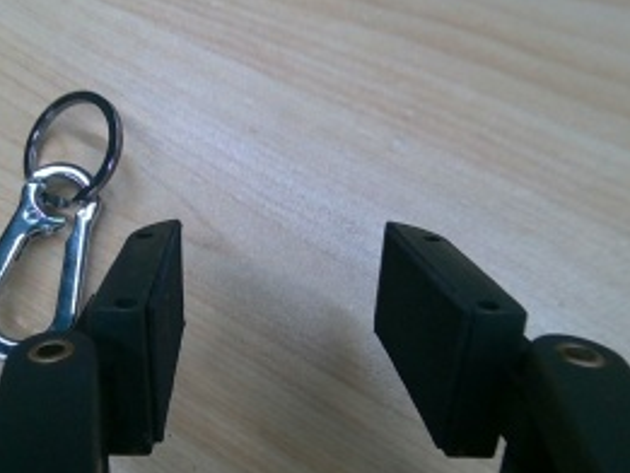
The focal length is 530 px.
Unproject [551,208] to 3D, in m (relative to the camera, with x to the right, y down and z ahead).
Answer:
(0.058, -0.007, 0.140)

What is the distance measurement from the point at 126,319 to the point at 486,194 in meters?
0.101

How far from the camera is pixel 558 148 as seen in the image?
0.481ft

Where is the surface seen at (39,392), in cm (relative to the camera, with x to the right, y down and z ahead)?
(-3.1, 1.8, 5.6)

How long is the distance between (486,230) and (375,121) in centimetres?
3.9

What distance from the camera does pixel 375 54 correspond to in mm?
151

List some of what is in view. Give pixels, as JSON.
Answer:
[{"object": "carabiner keyring", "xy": [42, 244]}]

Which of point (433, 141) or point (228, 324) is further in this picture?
point (433, 141)

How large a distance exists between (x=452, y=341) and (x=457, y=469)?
5.2 cm

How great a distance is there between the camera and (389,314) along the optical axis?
3.88 inches

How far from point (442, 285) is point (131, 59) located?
0.109 m

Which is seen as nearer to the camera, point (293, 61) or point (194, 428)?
point (194, 428)

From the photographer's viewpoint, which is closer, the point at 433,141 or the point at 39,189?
the point at 39,189

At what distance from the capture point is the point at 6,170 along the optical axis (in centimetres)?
12.5

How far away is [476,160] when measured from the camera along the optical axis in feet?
0.467

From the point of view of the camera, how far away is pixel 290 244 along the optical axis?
12.8 cm

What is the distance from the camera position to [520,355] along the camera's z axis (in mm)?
77

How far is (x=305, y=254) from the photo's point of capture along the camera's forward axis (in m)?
0.127
